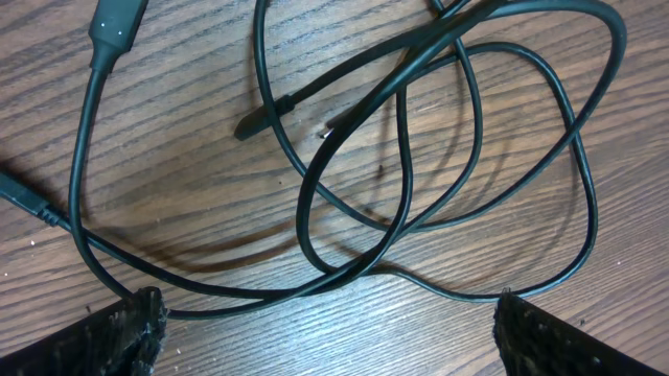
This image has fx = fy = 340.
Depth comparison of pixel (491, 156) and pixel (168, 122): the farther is pixel (491, 156).
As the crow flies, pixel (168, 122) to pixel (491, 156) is 0.170 meters.
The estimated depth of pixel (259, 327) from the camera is 0.189 meters.
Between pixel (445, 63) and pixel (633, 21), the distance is 0.118 meters.
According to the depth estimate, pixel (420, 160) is 0.185 meters from the camera.
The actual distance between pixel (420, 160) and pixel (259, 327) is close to 0.128 meters.
